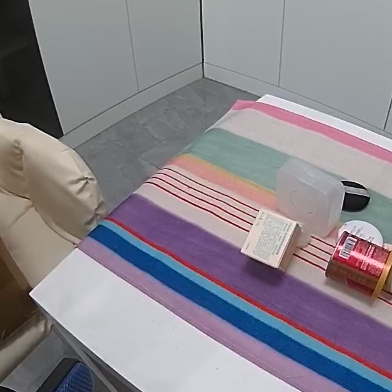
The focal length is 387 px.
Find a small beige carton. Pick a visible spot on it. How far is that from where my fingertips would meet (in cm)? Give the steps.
Where the fingertips would meet: at (252, 360), depth ≈ 12.9 cm
Small beige carton: at (272, 238), depth ≈ 39.3 cm
Ahead = object depth − fingertip depth = 39.3 − 12.9 = 26.4 cm
Right of the fingertips ≈ 2.3 cm
Down from the fingertips ≈ -5.2 cm
Straight-line distance = √(ahead² + right² + down²) = √(26.4² + 2.3² + (-5.2)²) = 27.0 cm
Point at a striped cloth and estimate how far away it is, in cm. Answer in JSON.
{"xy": [310, 297], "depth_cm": 41.6}
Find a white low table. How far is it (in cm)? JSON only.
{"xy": [198, 359], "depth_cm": 36.9}
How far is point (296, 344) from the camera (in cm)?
38.0
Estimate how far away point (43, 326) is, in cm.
46.7
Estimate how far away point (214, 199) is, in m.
0.51
